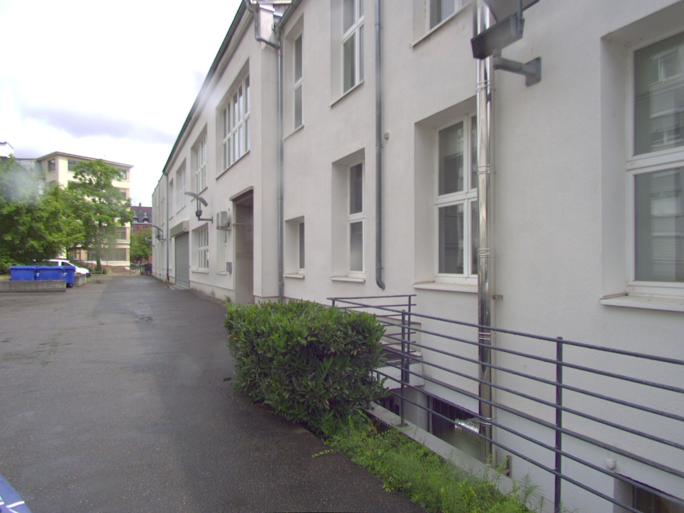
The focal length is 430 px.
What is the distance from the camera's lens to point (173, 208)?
95.9 feet

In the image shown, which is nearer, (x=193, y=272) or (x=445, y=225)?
(x=445, y=225)

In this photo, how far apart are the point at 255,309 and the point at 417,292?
6586 millimetres

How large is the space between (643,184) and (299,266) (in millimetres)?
8379

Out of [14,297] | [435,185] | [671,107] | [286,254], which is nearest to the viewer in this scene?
[671,107]

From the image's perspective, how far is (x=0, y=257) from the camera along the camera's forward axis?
83.4 ft

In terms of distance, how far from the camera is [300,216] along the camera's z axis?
1127 centimetres

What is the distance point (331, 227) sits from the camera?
8.99 m

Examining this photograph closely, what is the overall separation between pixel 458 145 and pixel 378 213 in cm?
161

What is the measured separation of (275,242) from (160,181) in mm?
29430

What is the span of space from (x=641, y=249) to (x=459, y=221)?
11.3 ft

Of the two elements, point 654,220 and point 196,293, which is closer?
point 654,220

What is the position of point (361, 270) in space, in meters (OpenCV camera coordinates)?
(0.39, 0.28, 8.72)

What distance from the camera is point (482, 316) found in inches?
211

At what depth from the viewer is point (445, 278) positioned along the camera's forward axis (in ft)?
21.2

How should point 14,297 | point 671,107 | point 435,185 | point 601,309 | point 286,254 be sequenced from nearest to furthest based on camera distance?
point 601,309, point 671,107, point 435,185, point 286,254, point 14,297

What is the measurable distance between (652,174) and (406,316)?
11.6ft

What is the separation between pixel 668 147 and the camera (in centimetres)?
399

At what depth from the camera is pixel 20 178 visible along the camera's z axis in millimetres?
26069

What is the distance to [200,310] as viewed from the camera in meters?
12.3

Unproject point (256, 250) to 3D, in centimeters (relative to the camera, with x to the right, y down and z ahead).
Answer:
(-240, -16, 1183)

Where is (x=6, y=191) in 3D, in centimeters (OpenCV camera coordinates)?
(-2183, -411, 2657)

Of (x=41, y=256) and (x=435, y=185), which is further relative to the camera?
(x=41, y=256)
